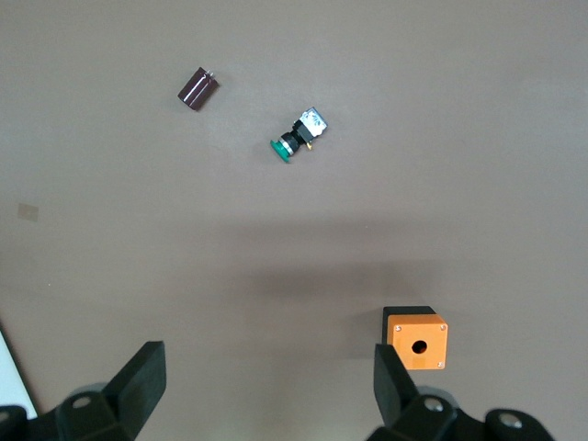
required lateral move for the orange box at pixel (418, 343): right
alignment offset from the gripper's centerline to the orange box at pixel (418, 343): right 19cm, down 16cm
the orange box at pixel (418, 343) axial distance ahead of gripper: 34cm
